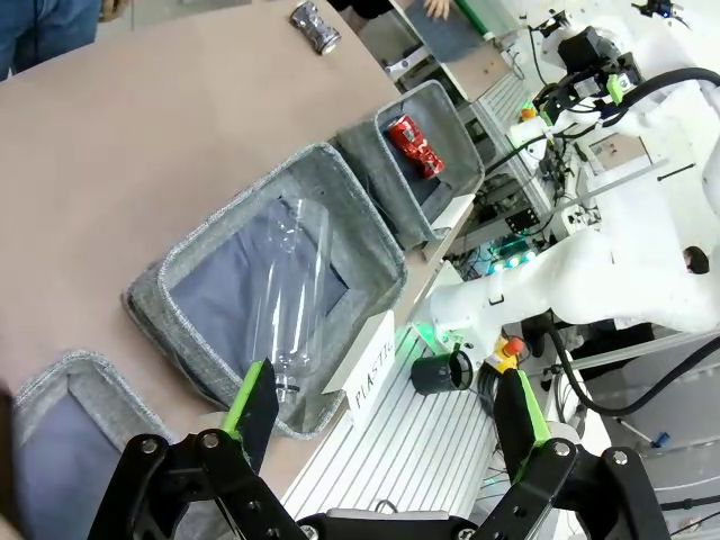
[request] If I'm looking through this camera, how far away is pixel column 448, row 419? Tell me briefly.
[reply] Measured from the camera, pixel column 448, row 419 is 0.855m away.
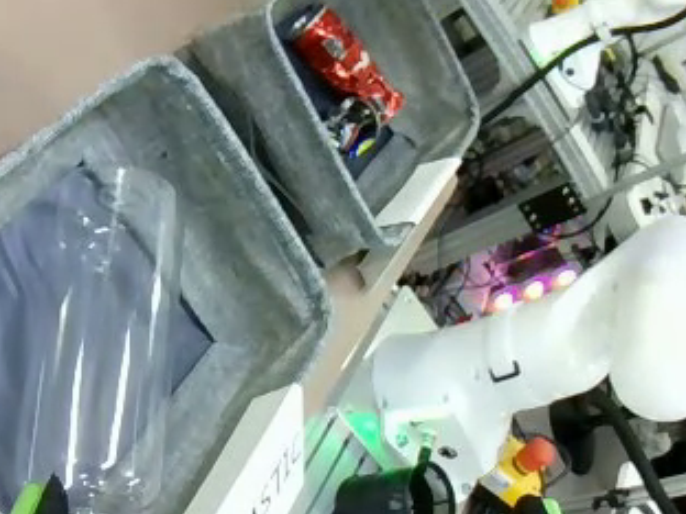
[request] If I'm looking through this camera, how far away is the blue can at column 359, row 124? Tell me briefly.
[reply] Measured from the camera, the blue can at column 359, row 124 is 0.768m away.
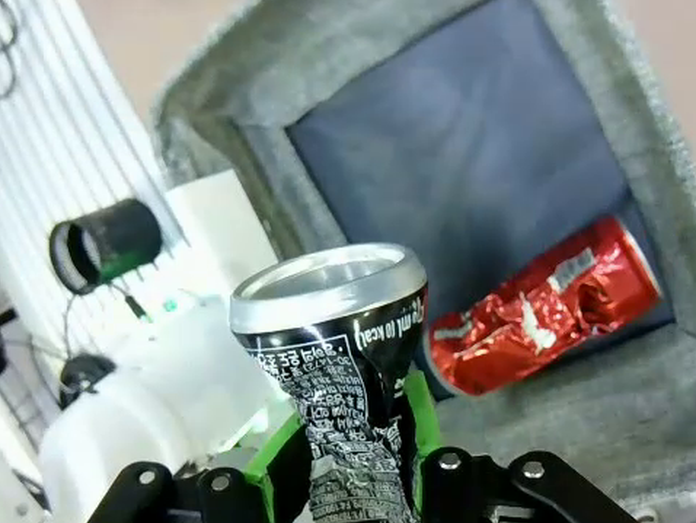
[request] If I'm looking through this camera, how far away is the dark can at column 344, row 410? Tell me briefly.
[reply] Measured from the camera, the dark can at column 344, row 410 is 0.123m away.
